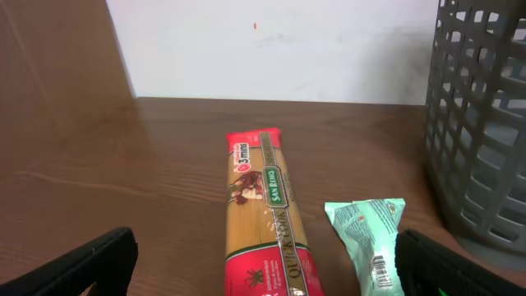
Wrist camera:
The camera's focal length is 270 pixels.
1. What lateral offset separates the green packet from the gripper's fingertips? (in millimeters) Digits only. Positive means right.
96
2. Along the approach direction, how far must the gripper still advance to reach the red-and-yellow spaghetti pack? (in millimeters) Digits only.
152
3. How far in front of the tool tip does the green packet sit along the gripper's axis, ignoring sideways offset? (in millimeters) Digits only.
107
